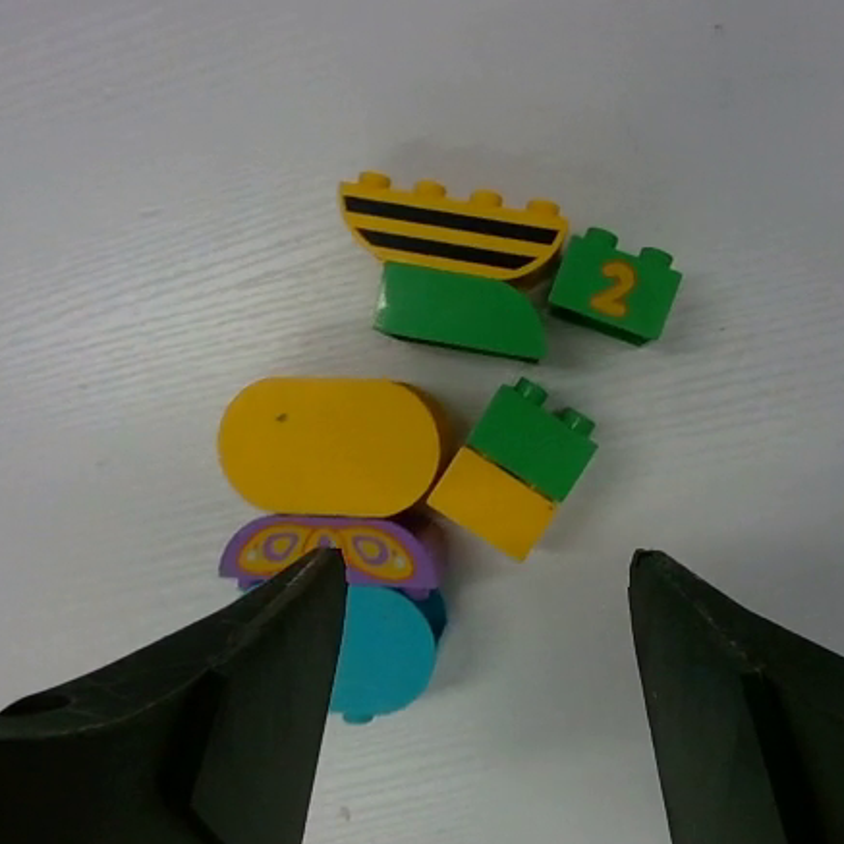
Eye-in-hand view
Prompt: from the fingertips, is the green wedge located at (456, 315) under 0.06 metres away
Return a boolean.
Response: false

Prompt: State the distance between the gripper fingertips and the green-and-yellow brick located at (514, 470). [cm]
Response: about 6.1 centimetres

